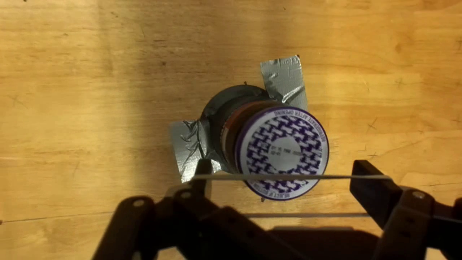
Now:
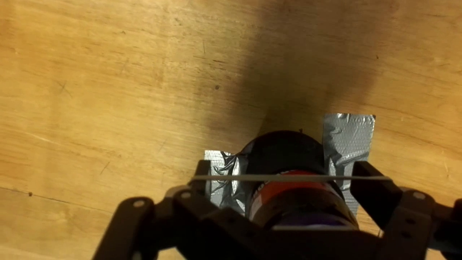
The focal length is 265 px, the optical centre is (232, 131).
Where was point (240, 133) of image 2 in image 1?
[195, 99]
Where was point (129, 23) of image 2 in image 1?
[69, 25]
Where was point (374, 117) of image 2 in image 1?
[298, 56]
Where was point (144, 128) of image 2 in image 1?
[107, 118]
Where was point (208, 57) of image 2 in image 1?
[148, 39]
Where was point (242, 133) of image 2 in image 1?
[197, 99]
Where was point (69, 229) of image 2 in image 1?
[51, 246]
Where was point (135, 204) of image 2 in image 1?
on the gripper
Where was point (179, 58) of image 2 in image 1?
[123, 46]
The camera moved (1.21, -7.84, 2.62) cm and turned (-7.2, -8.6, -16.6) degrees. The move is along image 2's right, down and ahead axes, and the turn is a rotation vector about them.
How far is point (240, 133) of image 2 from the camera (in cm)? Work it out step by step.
Match in image 1: (195, 99)
Lens distortion: small
Without the rotation = (195, 99) rotated by (7.2, 8.6, 16.6) degrees = (250, 62)
Parallax in y = 62 - 133 = -71 px
Pixels from centre = 62 - 131 = -69 px
Depth = (focal length * move down - pixels from centre * move ahead) / parallax = (265 * (-7.84) - (-69) * 2.62) / (-71) = (-2077.6 - (-180.78)) / (-71) = -1896.82 / (-71) = 26.7 cm
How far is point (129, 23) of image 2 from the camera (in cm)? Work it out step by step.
Match in image 1: (69, 25)
Lens distortion: small
Without the rotation = (69, 25) rotated by (7.2, 8.6, 16.6) degrees = (151, -44)
Parallax in y = -44 - 23 = -67 px
Pixels from centre = -44 - 131 = -175 px
Depth = (focal length * move down - pixels from centre * move ahead) / parallax = (265 * (-7.84) - (-175) * 2.62) / (-67) = (-2077.6 - (-458.5)) / (-67) = -1619.1 / (-67) = 24.2 cm
